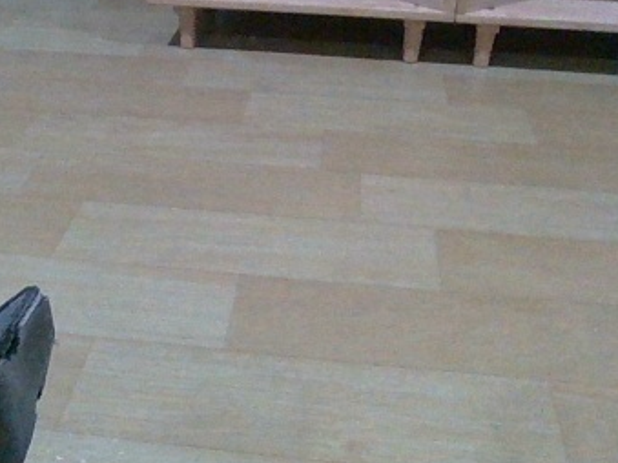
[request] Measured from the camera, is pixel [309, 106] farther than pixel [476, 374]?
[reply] yep
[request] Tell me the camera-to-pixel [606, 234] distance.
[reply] 39.3 in
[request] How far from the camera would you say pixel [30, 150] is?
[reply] 43.6 in
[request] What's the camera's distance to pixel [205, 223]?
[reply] 38.4 in
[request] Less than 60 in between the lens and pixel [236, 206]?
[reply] yep
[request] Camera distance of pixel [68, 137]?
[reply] 45.1 in
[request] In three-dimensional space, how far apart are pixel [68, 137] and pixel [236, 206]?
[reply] 13.3 in
